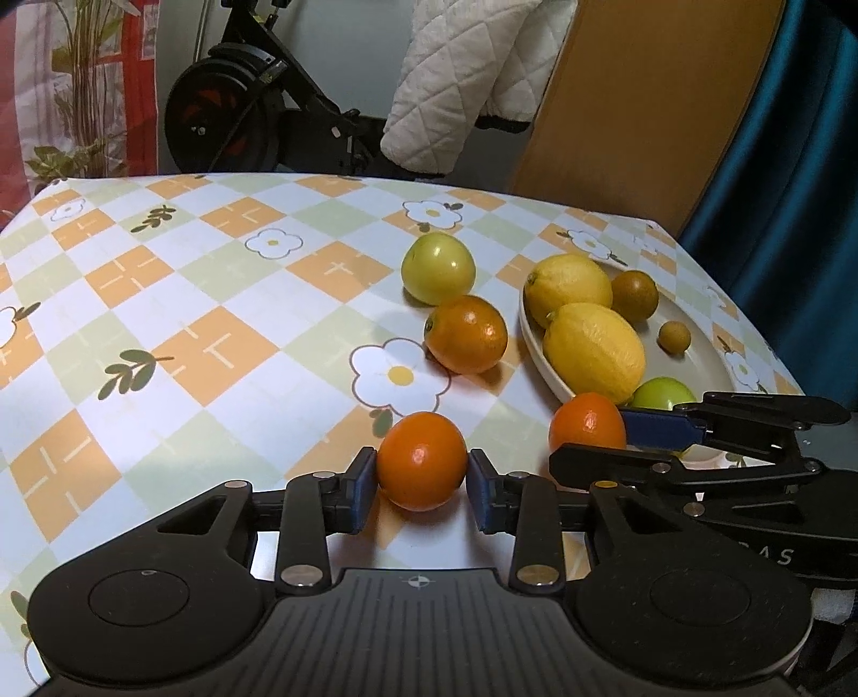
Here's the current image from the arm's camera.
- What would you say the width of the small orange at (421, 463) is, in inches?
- Side to side, the width of the small orange at (421, 463) is about 1.3 in.
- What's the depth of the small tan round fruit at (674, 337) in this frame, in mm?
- The small tan round fruit at (674, 337) lies at roughly 276 mm from the camera.
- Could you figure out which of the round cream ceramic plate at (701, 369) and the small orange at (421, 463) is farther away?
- As for the round cream ceramic plate at (701, 369) and the small orange at (421, 463), the farther away is the round cream ceramic plate.
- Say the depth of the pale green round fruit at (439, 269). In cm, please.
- Looking through the camera, the pale green round fruit at (439, 269) is about 23.6 cm away.
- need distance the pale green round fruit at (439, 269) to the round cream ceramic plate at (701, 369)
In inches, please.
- Measured point to point, the pale green round fruit at (439, 269) and the round cream ceramic plate at (701, 369) are 9.1 in apart.
